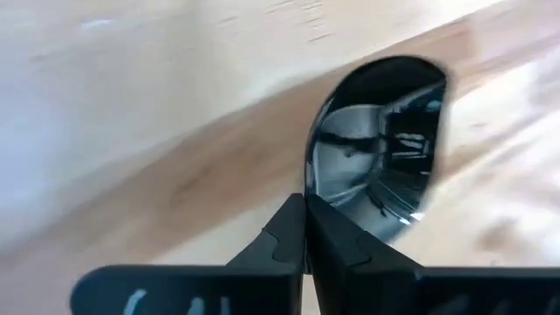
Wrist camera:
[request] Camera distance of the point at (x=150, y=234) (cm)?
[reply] about 11.6 cm
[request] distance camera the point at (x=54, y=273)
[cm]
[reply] about 10.6 cm
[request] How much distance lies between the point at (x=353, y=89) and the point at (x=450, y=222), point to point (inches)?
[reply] about 4.7 in
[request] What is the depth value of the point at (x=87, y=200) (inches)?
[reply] about 4.2 in
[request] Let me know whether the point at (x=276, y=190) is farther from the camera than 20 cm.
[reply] no
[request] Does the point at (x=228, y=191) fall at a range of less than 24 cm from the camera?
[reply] yes
